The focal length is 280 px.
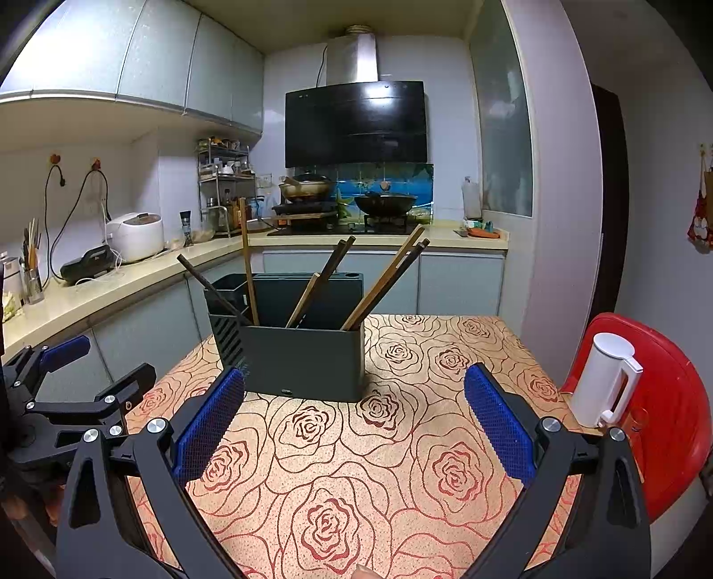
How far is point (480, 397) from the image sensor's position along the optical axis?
0.295 ft

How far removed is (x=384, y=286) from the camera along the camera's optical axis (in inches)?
10.99

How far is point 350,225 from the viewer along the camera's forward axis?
1266mm

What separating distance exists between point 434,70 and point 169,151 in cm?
160.6

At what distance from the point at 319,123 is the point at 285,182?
0.59m

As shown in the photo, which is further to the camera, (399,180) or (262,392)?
(399,180)

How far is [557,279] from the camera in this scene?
0.77m

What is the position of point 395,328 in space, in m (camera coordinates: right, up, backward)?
(0.087, -0.075, -0.564)

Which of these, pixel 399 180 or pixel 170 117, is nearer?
pixel 170 117

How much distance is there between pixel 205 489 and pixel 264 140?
191.3 cm

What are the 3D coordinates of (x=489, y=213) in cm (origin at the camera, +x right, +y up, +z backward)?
(72.0, 41.8, -129.5)

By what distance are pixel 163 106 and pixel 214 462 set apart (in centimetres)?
128.6

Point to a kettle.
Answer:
[602, 379]

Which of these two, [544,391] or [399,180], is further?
[399,180]

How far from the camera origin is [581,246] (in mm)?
708

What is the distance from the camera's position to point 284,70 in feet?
4.55

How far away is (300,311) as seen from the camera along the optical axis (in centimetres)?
32.7

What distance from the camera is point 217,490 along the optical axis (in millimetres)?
204
